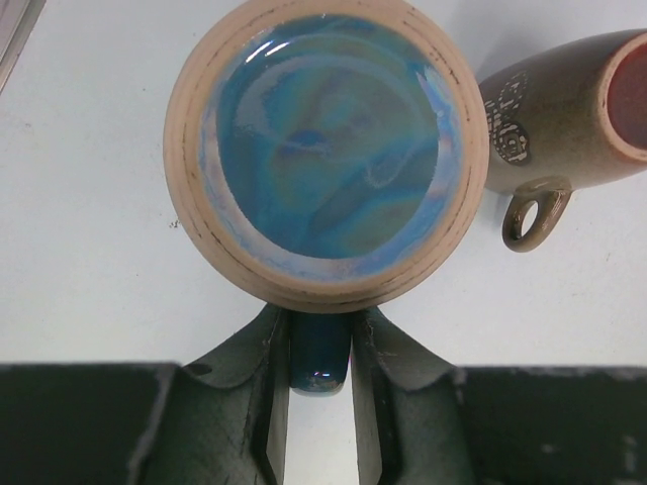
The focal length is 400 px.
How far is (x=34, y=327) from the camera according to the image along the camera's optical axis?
20.8 cm

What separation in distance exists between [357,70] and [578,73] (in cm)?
8.6

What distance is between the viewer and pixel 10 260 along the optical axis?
20.2 centimetres

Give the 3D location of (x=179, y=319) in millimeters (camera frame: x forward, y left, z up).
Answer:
(212, 79, -40)

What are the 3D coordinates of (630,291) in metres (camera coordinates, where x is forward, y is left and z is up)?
(0.224, -0.174, -0.026)

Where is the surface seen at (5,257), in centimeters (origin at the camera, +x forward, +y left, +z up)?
(20.1, 16.6, -0.6)

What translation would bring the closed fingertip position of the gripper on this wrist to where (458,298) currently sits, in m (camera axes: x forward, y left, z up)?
(0.069, -0.075, -0.012)

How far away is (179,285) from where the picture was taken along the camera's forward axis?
209 mm

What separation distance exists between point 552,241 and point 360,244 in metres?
0.160

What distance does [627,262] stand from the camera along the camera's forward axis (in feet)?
0.725

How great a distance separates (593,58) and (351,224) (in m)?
0.105

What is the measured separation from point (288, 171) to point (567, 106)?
105mm

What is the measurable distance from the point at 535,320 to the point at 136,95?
0.800 feet

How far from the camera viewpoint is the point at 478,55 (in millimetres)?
199

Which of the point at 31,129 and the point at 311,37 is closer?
the point at 311,37

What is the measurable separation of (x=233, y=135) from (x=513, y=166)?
130mm

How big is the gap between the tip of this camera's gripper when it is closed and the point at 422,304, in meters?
0.088

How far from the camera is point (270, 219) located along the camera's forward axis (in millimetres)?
104

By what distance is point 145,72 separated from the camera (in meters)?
0.191

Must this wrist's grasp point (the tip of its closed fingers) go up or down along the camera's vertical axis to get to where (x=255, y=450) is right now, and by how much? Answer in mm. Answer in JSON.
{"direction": "down", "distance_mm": 18}

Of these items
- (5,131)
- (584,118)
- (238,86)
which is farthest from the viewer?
(5,131)

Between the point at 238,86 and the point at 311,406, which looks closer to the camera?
the point at 238,86

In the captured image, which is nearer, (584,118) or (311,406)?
(584,118)

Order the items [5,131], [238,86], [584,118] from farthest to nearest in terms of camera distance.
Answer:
[5,131] → [584,118] → [238,86]

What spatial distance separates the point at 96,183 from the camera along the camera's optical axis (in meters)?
0.198

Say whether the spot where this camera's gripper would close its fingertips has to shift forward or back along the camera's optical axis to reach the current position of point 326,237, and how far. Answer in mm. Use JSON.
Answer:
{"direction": "back", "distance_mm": 44}

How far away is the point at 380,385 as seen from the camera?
6.5 centimetres
